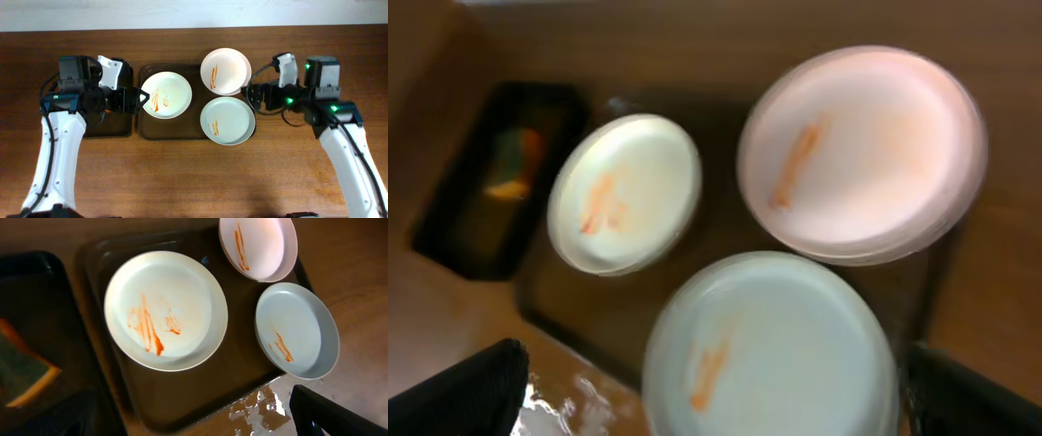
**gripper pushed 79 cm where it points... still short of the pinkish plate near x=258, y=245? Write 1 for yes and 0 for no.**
0

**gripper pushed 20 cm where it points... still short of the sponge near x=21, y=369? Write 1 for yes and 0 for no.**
0

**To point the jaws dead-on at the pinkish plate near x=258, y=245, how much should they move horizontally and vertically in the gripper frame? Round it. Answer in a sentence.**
Correction is 13 cm to the right and 5 cm up.

